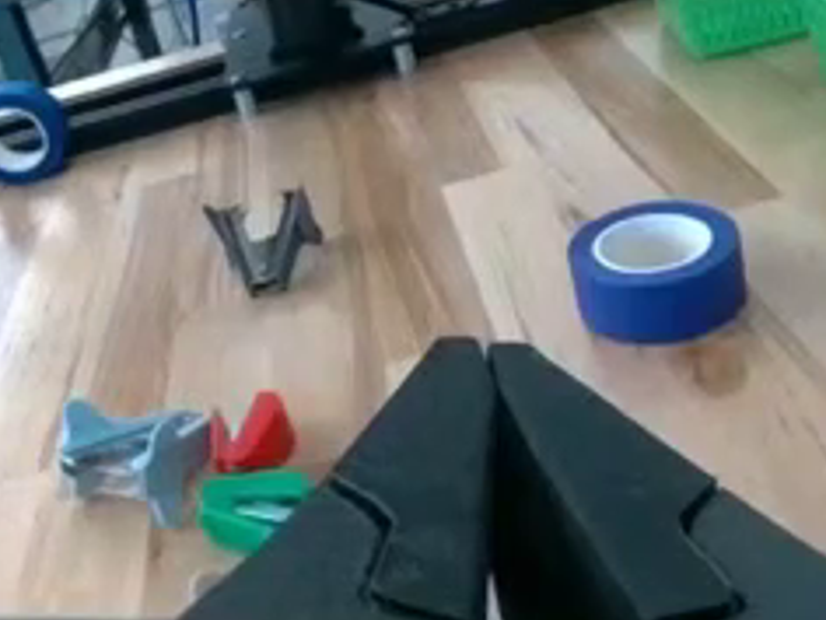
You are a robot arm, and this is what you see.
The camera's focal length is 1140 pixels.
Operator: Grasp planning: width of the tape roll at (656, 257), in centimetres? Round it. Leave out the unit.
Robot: 6
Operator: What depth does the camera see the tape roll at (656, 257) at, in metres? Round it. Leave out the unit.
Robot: 0.43
